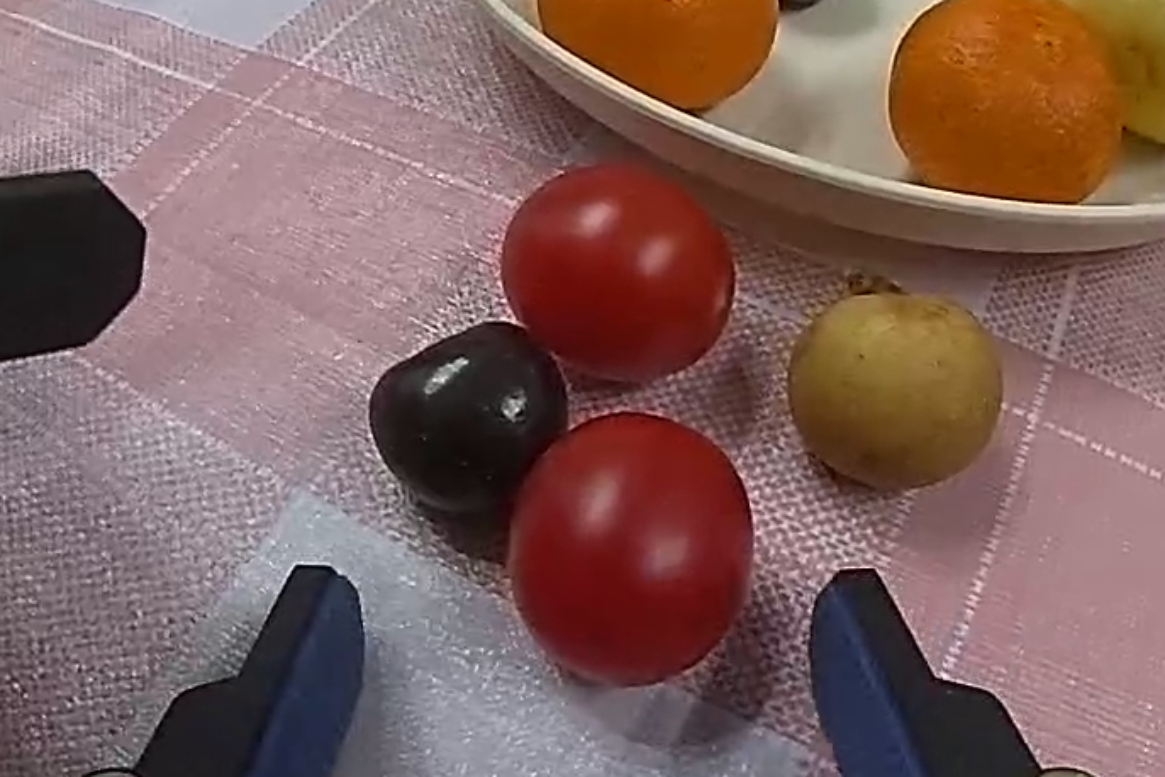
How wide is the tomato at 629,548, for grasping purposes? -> 27mm
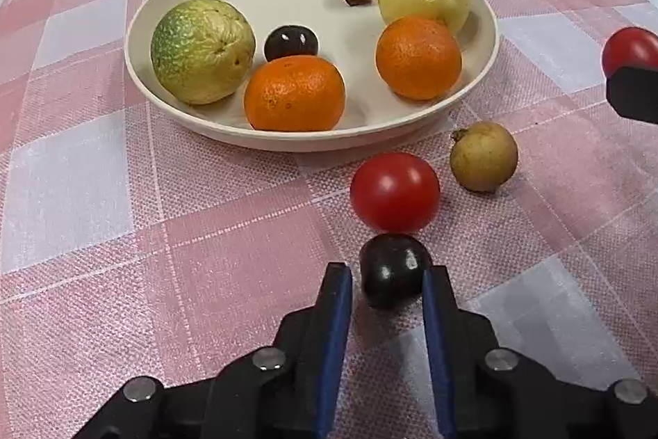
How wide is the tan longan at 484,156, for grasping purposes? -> 27mm
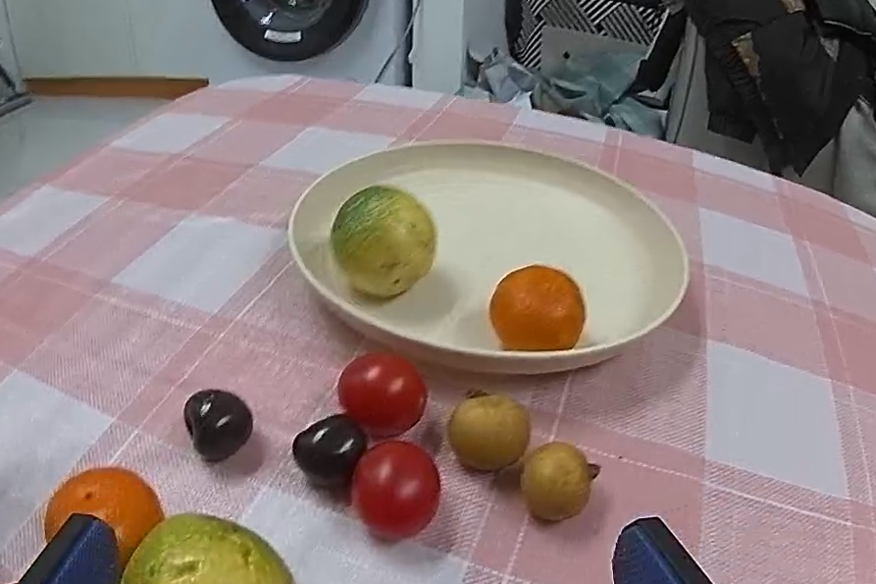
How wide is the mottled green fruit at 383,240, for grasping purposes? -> 45mm
